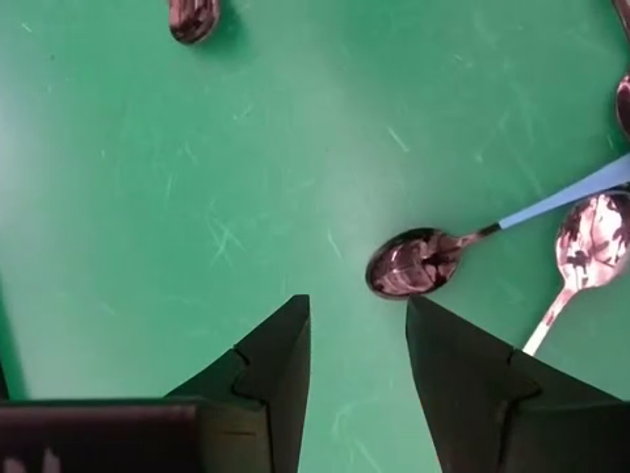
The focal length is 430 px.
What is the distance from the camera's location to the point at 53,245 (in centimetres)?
31.0

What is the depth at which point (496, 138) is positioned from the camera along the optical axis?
0.21m

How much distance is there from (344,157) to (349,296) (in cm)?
7.7

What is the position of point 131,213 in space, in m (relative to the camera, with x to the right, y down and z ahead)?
(-0.122, -0.015, 0.285)

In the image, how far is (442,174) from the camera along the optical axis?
0.711 ft

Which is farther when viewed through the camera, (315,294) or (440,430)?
(315,294)

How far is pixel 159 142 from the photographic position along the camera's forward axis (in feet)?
0.91

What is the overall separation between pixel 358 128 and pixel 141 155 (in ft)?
0.48

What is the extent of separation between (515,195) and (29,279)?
1.104 ft

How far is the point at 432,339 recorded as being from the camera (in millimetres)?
85

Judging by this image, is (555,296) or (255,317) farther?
(255,317)

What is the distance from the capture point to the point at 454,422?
2.99 inches

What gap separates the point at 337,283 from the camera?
9.32 inches

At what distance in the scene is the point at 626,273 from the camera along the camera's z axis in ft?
0.62

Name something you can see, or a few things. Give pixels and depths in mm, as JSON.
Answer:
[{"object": "blue-handled spoon", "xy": [412, 260], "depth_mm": 210}]

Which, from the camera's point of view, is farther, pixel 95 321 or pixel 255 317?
pixel 95 321

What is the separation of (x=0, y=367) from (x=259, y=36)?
318 millimetres

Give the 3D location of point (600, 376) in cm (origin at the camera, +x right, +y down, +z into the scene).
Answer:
(13.1, 6.4, 19.1)
